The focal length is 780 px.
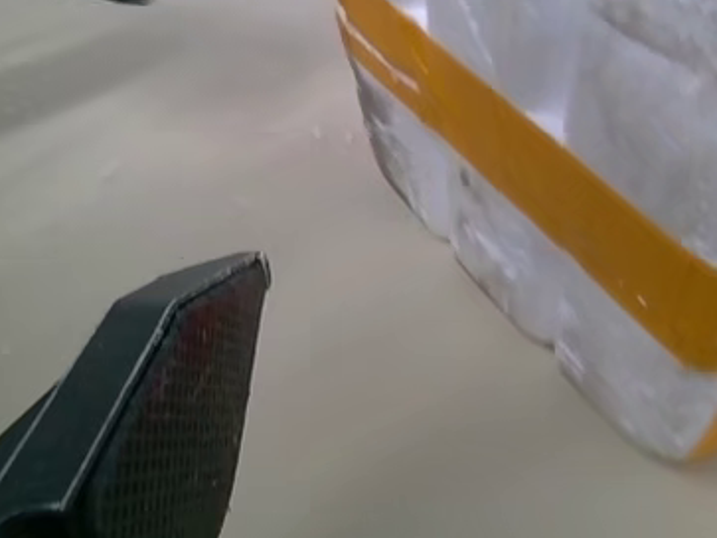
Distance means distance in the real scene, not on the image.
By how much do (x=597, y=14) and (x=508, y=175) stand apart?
0.099m

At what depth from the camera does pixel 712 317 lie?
0.720 feet

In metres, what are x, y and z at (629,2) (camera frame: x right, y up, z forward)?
(0.067, 0.066, 0.184)

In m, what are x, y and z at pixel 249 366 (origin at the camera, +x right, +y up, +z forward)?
(-0.013, -0.012, 0.096)

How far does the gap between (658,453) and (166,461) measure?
268mm

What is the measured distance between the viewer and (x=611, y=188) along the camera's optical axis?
0.230 metres

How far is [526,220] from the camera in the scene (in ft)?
0.966

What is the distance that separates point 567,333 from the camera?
1.015 ft

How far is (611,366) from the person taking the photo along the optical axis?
0.288 m

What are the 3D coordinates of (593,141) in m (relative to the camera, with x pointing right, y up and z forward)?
(0.070, 0.038, 0.226)

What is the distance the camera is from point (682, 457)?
11.53 inches

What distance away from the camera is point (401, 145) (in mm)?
372

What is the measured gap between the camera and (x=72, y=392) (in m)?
0.067

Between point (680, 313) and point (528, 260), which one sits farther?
point (528, 260)

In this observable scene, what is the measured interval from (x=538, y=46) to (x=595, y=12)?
32 mm

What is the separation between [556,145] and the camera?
247 millimetres

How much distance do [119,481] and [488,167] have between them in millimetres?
253

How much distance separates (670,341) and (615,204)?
0.049 meters

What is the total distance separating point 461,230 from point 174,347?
29.0cm

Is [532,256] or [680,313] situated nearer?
[680,313]
